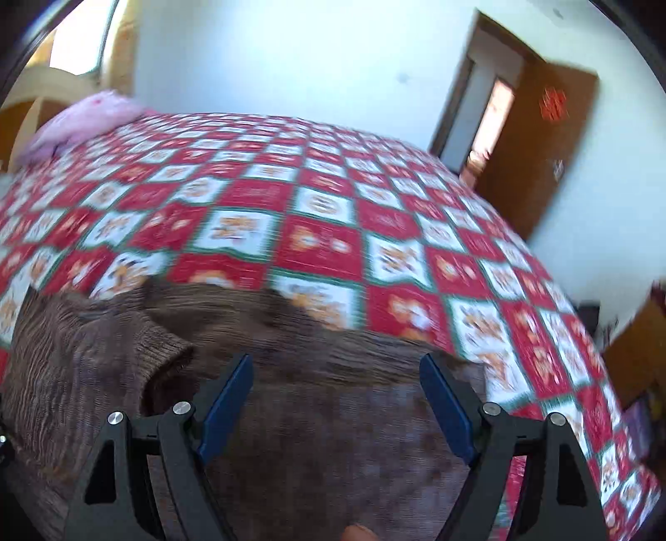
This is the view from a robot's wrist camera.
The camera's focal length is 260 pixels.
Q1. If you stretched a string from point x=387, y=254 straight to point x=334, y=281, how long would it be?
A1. Approx. 0.09 meters.

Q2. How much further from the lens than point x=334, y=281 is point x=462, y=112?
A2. Approx. 2.64 meters.

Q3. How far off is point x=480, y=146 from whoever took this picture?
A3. Approx. 3.27 meters.

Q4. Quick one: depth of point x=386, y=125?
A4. Approx. 1.78 meters.

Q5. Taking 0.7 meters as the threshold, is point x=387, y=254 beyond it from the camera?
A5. No.

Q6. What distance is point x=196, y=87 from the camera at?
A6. Approx. 1.29 meters.

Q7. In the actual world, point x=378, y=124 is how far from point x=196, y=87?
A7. Approx. 1.51 meters.

